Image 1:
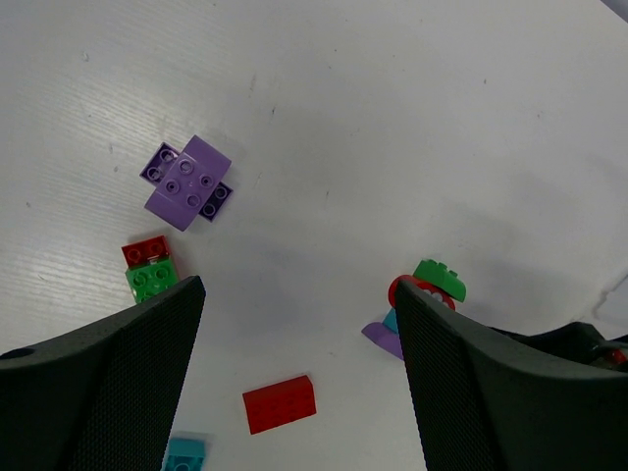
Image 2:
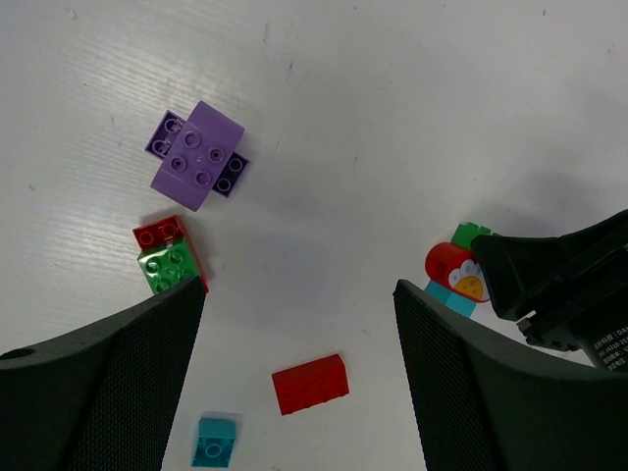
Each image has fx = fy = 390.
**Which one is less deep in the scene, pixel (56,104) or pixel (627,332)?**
pixel (627,332)

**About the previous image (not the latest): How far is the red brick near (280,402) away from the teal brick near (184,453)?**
It comes to 0.090 m.

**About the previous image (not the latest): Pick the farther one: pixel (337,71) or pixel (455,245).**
That's pixel (455,245).

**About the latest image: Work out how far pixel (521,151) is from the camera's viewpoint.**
Close to 0.348 m.

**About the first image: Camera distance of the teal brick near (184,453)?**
0.325 m, roughly.

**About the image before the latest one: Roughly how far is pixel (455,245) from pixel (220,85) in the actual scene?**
Estimated: 0.280 m.

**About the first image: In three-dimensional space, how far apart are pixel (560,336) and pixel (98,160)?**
About 0.333 m apart.

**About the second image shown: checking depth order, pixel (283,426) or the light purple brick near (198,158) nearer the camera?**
That's the light purple brick near (198,158).

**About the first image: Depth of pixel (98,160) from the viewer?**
That's 0.290 m.

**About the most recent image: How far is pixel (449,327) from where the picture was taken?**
0.095 m.

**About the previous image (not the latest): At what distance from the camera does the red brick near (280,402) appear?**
The depth is 0.348 m.

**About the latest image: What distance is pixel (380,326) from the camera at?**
Pixel (380,326) sits about 0.357 m away.

